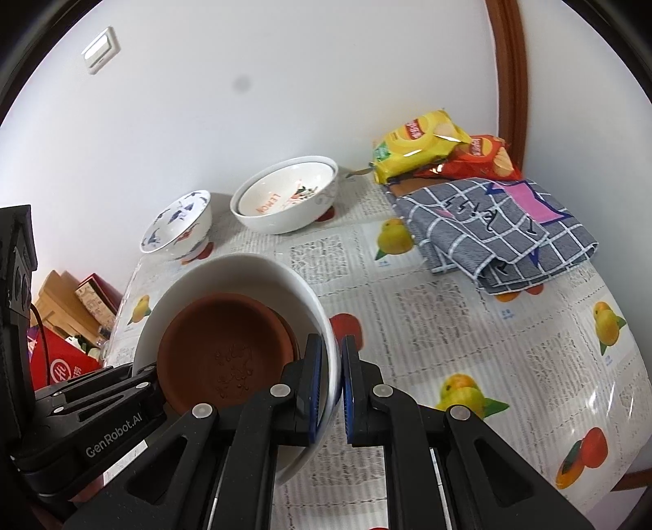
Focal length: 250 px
> Find the depth of the surface at (217, 109). In centimeters, please. Roughly is fine.
37 centimeters
> How much further from the camera does the surface at (322, 142) appear to be than the surface at (509, 226)? In centimeters, please. Roughly is fine.
18 centimeters
> Find the depth of the surface at (272, 205). In centimeters, please. Roughly is fine.
46 centimeters
> Camera distance of the surface at (431, 275)? In centimeters, please. Roughly is fine.
29 centimeters
> What's the depth to the surface at (274, 273)? In centimeters, please. Roughly is fine.
13 centimeters
> From this vantage point, how far off is the surface at (200, 296)? In centimeters, please. Roughly is fine.
14 centimeters
> distance the surface at (431, 275) and the surface at (272, 205)
In centimeters, please. Roughly is fine.
32 centimeters
